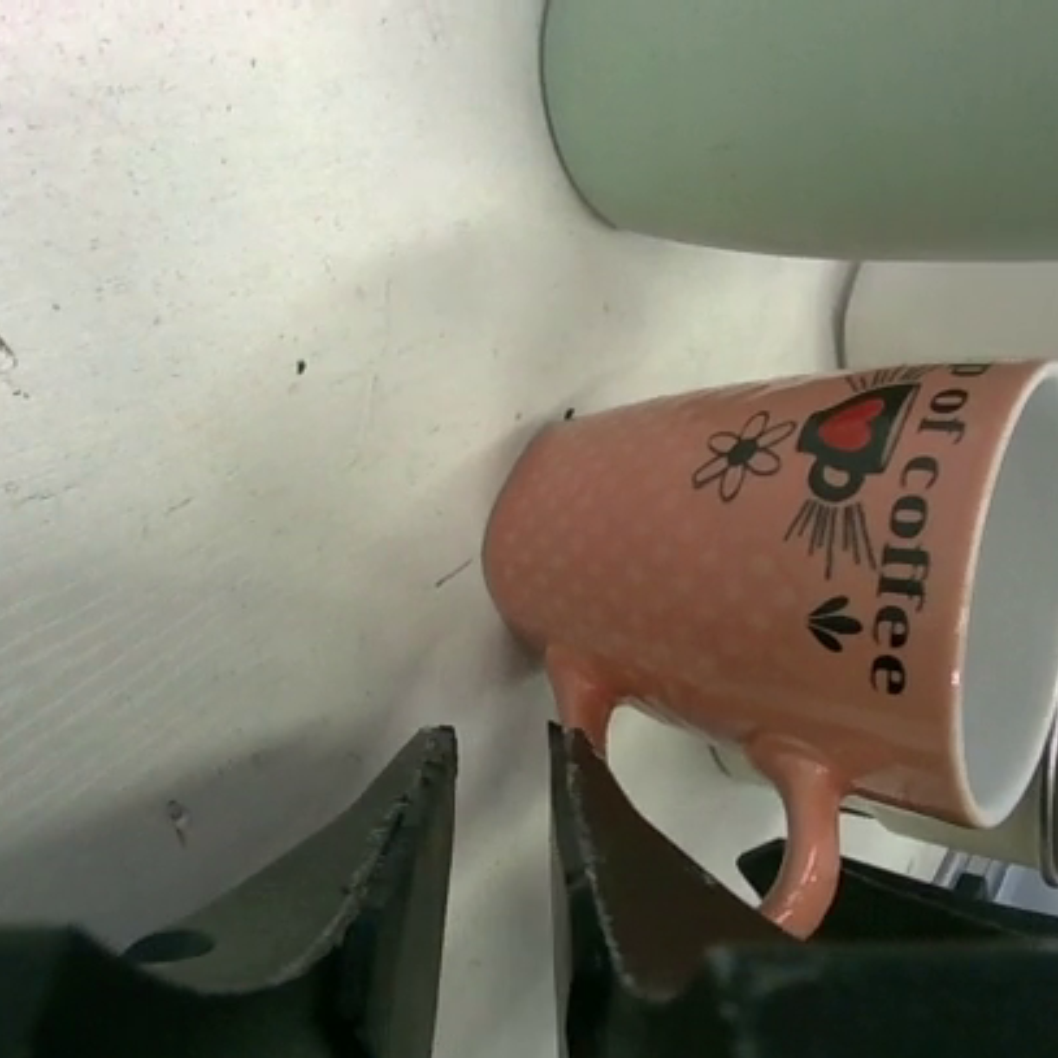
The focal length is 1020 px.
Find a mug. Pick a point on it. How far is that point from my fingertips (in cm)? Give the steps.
Where the fingertips would meet: at (492, 799), depth ≈ 14.8 cm
Mug: at (812, 570), depth ≈ 13.5 cm
Ahead = object depth - fingertip depth = 13.5 - 14.8 = -1.3 cm
Right of the fingertips ≈ 4.3 cm
Down from the fingertips ≈ -3.3 cm
Total distance = √(ahead² + right² + down²) = √((-1.3)² + 4.3² + (-3.3)²) = 5.6 cm
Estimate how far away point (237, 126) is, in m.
0.133
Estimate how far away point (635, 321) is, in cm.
21.1
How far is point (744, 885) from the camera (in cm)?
29.0
